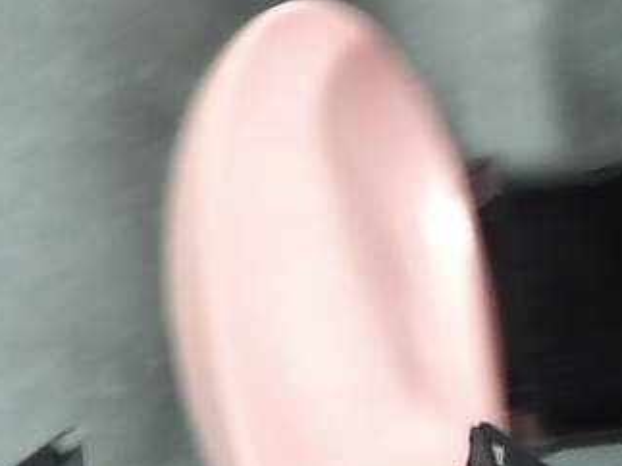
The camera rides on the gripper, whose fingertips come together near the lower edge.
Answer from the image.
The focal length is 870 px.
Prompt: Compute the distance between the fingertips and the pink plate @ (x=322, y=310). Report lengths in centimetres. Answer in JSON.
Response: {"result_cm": 17.7}

